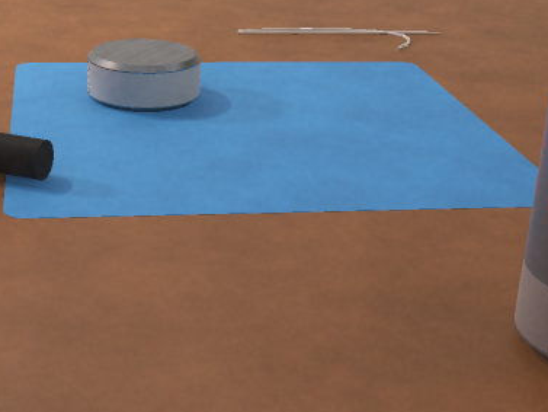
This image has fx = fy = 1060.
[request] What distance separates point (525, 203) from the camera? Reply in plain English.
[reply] Roughly 64.8 centimeters.
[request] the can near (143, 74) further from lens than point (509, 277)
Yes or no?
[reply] Yes.
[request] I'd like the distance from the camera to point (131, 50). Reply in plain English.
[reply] I'd estimate 78.8 centimeters.
